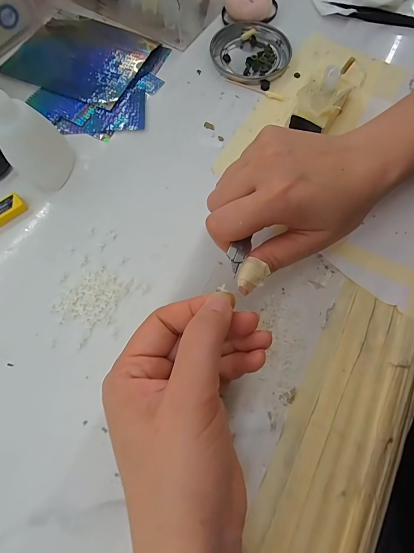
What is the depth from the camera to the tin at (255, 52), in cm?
33.2
